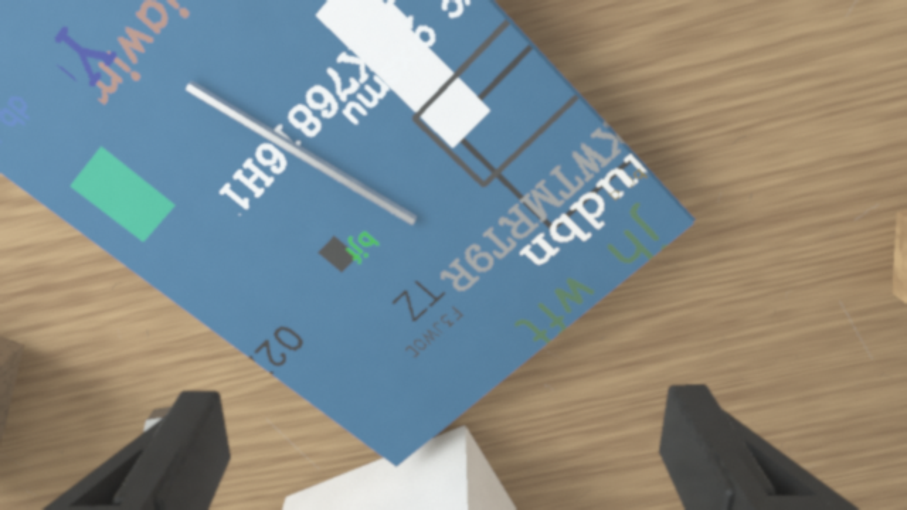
### distance from fingertips to the book?
approximately 9.0cm

### Estimate the sideways and vertical offset of the driver bit from the gripper's line of sight.
left: 4.0cm; up: 3.3cm

### Would the tool's pointing direction hit within 2cm of the spot at column 298, row 347? Yes or no?
no

### Homework: in the wrist camera image, how far above or below the gripper axis is the spot at column 6, row 38?
up: 6.2cm

